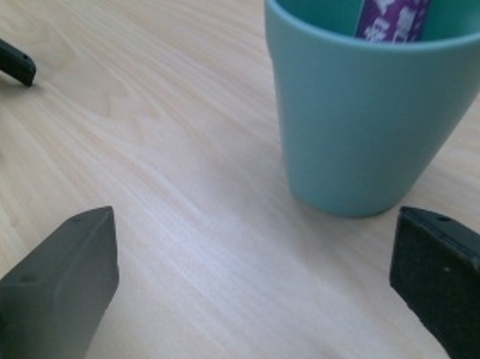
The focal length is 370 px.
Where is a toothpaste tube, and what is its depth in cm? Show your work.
Position in the image: (392, 19)
Endpoints: (360, 21), (422, 21)
Span in pixels = 422 - 360 = 62 px
Actual span ≈ 2.2 cm
Distance from the camera = focal length · actual span / span in pixels = 370 · 2.2 / 62 = 13.1 cm
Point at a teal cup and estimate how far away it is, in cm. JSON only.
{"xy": [377, 97], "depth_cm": 11.8}
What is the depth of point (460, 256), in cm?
7.3
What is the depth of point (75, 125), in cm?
25.6
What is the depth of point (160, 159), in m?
0.228
